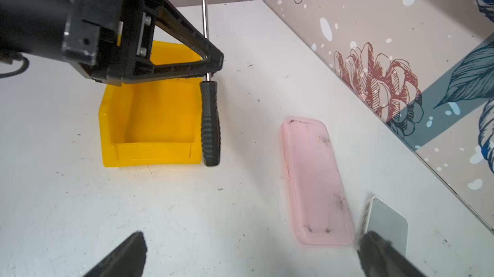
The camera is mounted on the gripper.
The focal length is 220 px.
I want to know how far the pink case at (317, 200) is from the camera.
Answer: 325 mm
how much left or right till im lined up with the pink case
Answer: 96 mm to the right
